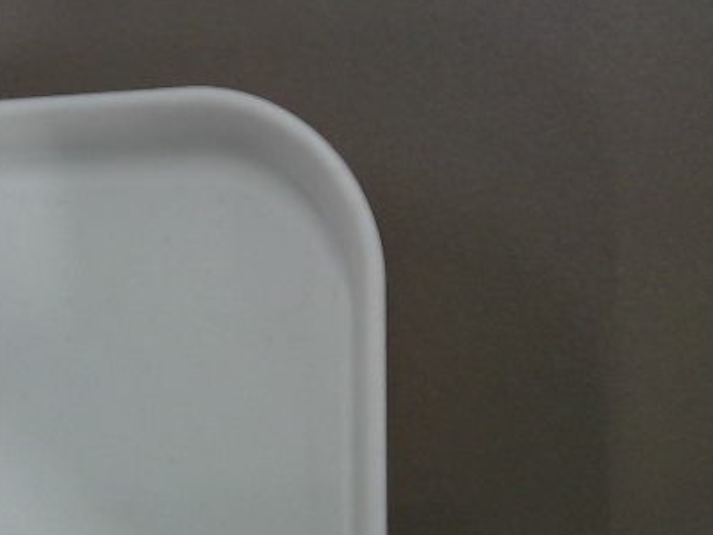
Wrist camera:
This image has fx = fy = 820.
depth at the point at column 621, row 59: 6.5 inches.
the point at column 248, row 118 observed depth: 6.5 inches.
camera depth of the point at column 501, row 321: 6.8 inches.
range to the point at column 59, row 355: 7.0 inches.
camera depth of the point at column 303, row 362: 6.8 inches.
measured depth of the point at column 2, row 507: 7.0 inches.
